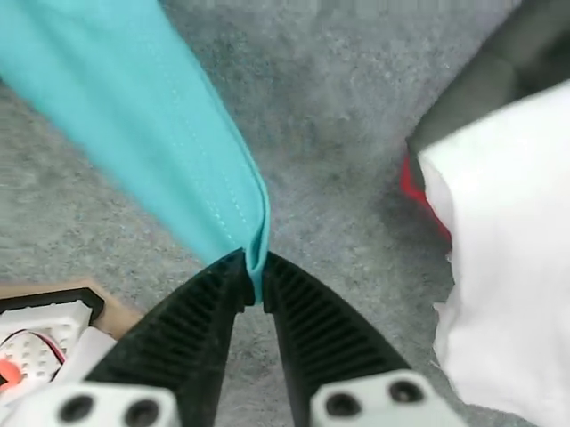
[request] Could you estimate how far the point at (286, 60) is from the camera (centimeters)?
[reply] About 17.7 cm.
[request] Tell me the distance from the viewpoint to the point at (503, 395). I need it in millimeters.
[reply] Its depth is about 185 mm.
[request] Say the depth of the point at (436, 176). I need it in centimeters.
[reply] 13.2 cm from the camera.
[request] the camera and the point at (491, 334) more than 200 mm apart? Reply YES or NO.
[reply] NO
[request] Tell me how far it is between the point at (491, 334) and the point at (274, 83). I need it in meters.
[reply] They're about 0.141 m apart.
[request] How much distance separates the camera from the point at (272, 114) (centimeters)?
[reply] Estimated at 18.7 cm.
